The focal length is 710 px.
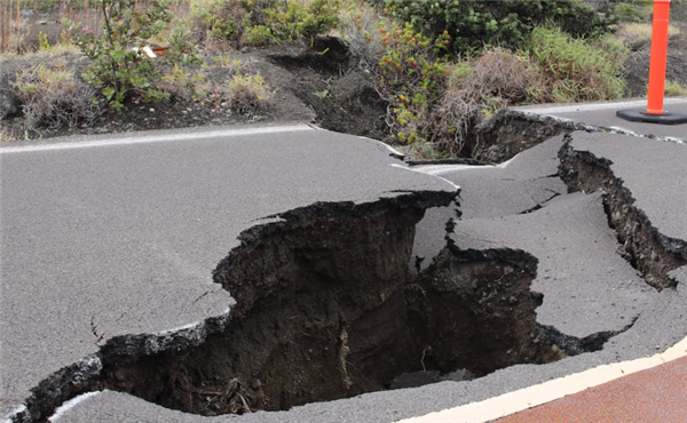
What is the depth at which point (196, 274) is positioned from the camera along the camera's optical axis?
11.2ft

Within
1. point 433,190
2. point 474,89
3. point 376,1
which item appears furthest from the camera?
point 376,1

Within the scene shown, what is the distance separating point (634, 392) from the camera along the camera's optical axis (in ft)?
9.16

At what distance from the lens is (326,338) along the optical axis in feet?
15.8

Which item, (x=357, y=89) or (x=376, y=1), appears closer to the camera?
(x=357, y=89)

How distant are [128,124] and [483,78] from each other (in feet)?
14.5

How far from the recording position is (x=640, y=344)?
3.18m

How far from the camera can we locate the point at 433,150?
8.53 m

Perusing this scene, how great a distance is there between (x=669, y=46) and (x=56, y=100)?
40.2 feet

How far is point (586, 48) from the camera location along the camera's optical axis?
10.0 m

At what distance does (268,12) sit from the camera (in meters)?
9.76

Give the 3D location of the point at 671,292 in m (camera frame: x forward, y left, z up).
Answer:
(3.69, -1.70, -0.42)

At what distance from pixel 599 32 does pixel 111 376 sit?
983 centimetres

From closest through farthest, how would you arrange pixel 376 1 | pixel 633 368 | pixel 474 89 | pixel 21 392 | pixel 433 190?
pixel 21 392 < pixel 633 368 < pixel 433 190 < pixel 474 89 < pixel 376 1

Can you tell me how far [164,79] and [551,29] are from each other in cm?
571

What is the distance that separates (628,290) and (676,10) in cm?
1954

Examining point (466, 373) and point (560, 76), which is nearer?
point (466, 373)

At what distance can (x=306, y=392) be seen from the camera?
4.54 meters

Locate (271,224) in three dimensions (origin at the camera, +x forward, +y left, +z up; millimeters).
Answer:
(4121, 414, -76)

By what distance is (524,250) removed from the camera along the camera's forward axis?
4539 mm

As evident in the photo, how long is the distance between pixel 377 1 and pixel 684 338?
8.93 m

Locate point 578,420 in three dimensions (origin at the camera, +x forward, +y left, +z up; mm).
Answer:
(2600, -858, -762)

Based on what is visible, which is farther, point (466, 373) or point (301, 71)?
point (301, 71)
